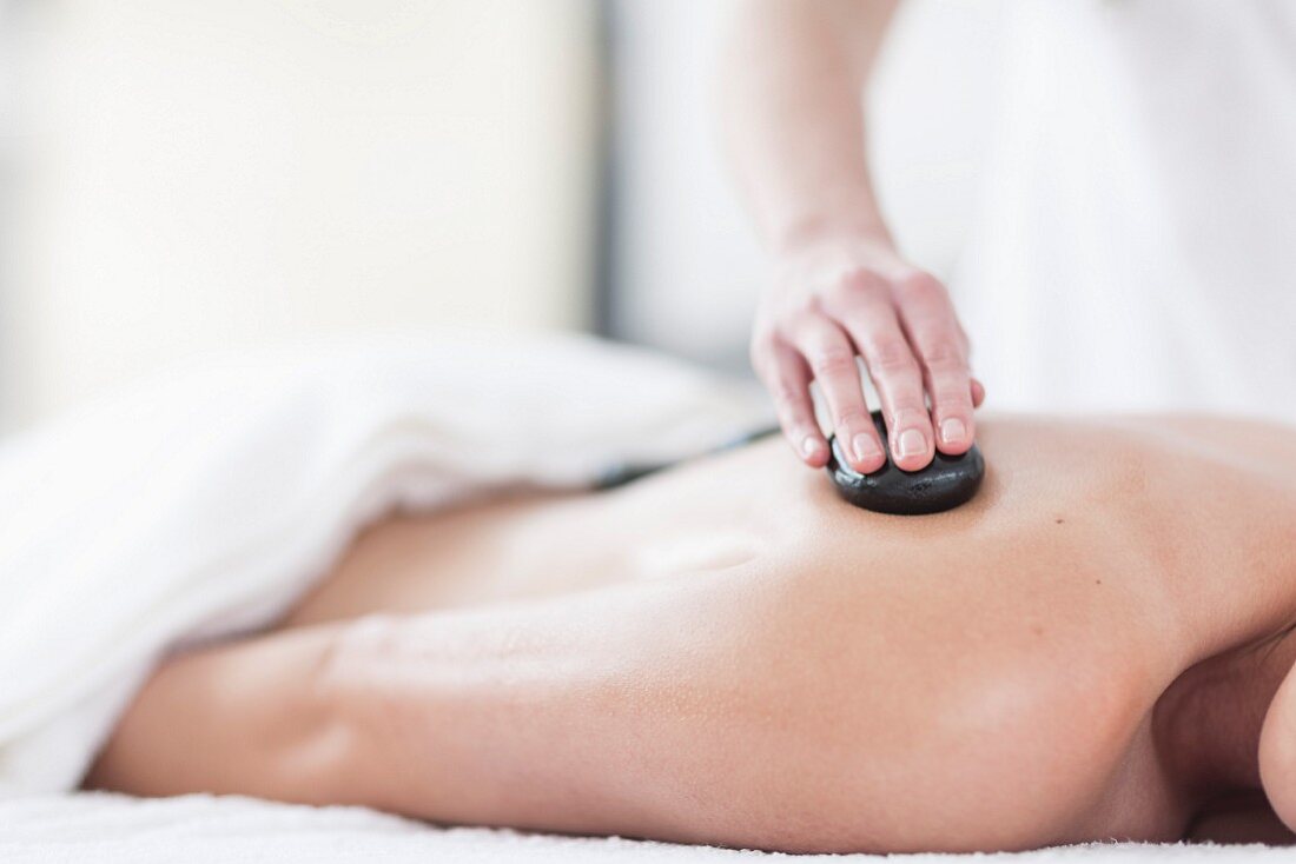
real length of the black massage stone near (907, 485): 7.2 cm
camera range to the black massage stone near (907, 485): 84.1 cm
